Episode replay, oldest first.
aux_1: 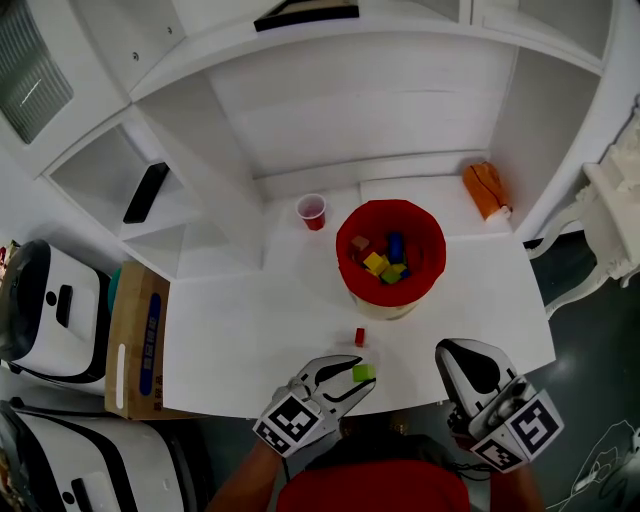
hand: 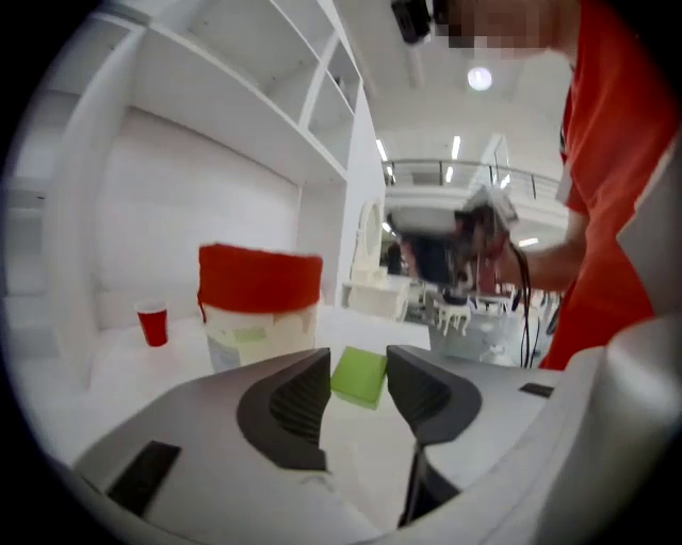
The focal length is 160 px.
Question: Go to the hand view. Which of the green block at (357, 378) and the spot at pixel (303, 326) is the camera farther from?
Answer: spot at pixel (303, 326)

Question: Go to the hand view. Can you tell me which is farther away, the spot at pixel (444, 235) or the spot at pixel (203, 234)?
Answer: spot at pixel (203, 234)

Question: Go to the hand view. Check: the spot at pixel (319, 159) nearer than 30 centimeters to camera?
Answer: No

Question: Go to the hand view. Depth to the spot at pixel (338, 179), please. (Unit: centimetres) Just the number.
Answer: 53.9

